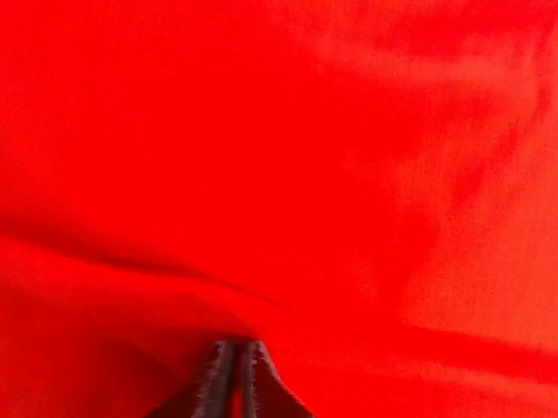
[INFO] the red t-shirt at column 259, row 139 side-to-side offset from the jaws: Right by 0.6 centimetres.
[INFO] forward end effector travel left to the red t-shirt at column 259, row 139: 3.9 centimetres.
